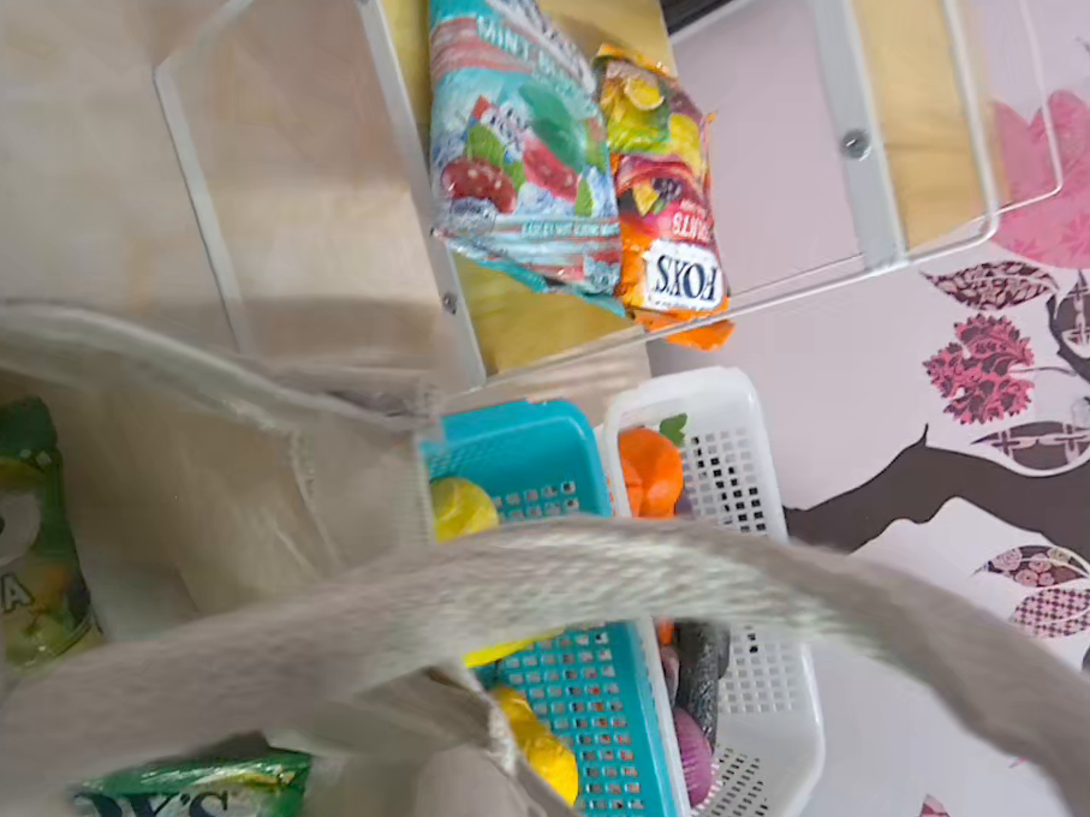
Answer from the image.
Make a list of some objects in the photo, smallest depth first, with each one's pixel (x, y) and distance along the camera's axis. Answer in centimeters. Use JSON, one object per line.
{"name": "purple vegetable", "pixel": [695, 749], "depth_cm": 64.4}
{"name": "orange vegetable", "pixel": [651, 465], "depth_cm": 64.7}

